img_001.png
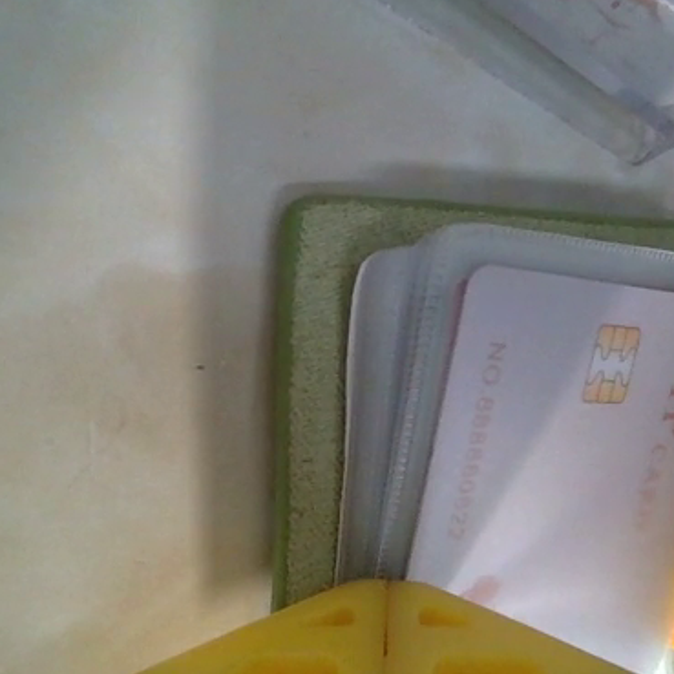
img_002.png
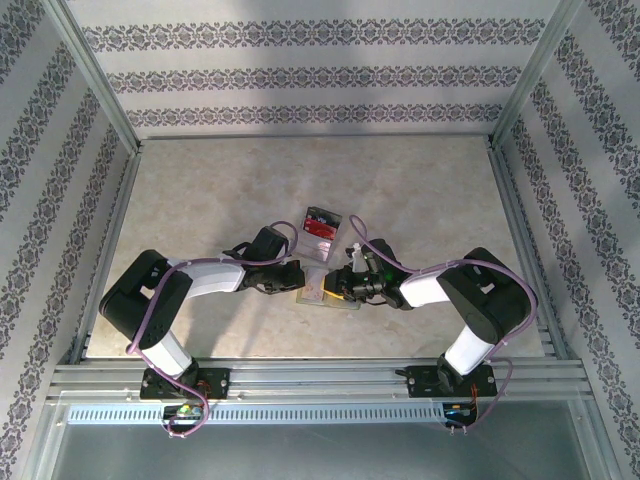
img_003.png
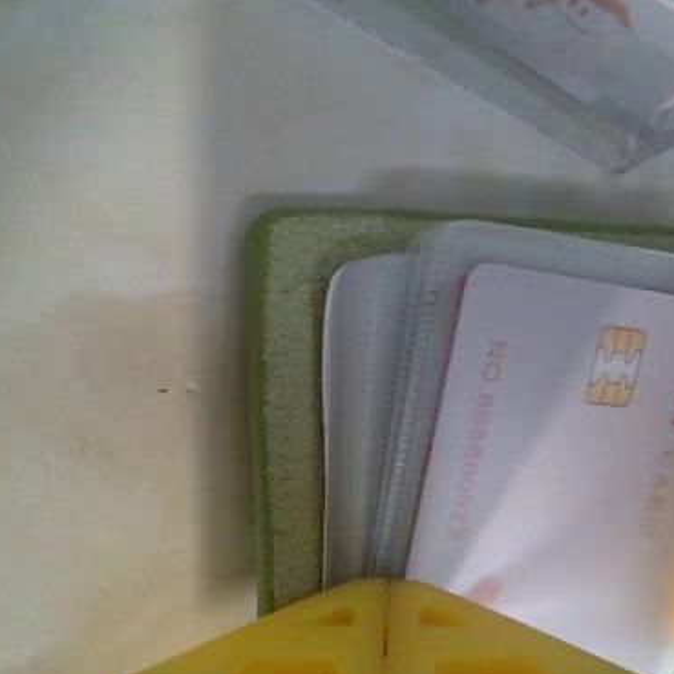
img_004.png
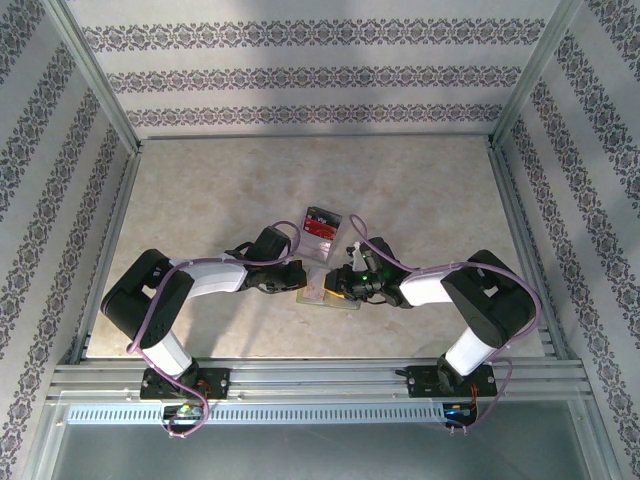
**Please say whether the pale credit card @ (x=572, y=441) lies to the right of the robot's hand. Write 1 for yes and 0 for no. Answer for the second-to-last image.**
1

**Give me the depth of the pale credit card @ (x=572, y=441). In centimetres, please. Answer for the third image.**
9.9

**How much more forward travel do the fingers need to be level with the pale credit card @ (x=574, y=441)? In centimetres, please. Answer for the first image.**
1.6

